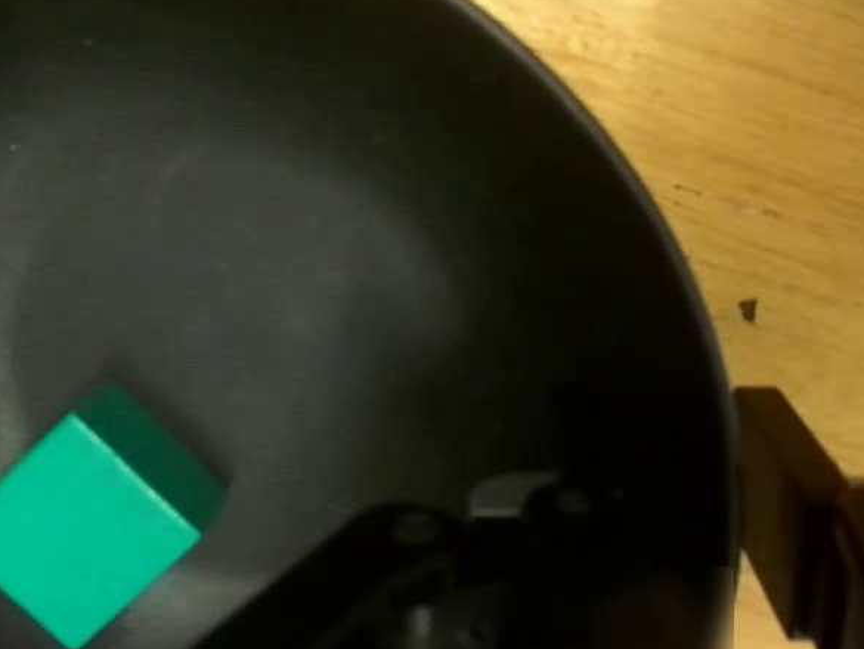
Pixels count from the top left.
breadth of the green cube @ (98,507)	4cm
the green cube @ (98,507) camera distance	18cm
